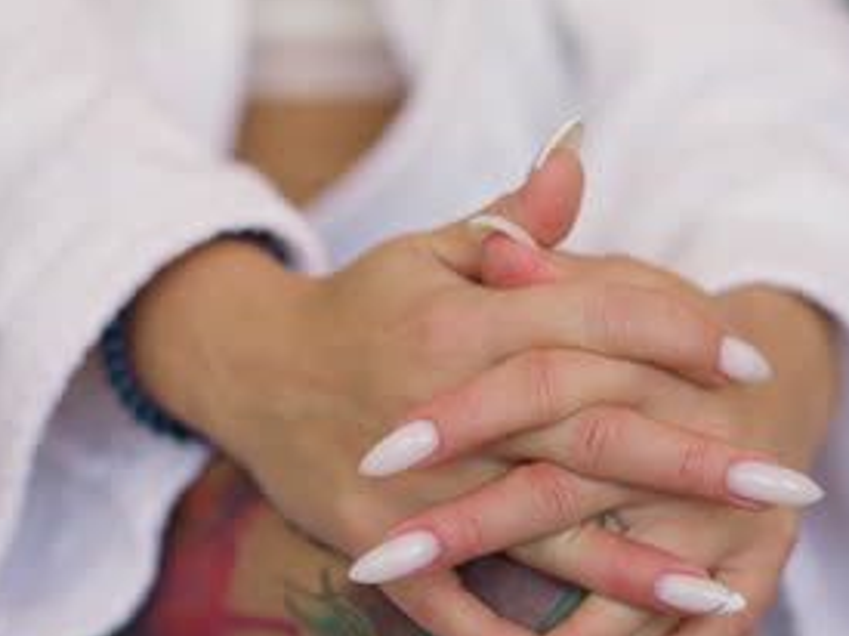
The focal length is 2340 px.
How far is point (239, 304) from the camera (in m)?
0.63
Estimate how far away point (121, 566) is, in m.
0.68
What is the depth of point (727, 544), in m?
0.57
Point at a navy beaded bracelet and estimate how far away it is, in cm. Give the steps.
Location: (125, 350)
Edge pixels: (121, 402), (254, 230)
Span in pixels = sqrt((254 - 121)**2 + (402 - 230)**2) = 217 px
True span ~ 6.2 cm
Depth = focal length * true span / span in pixels = 2340 * 6.2 / 217 = 66.9 cm
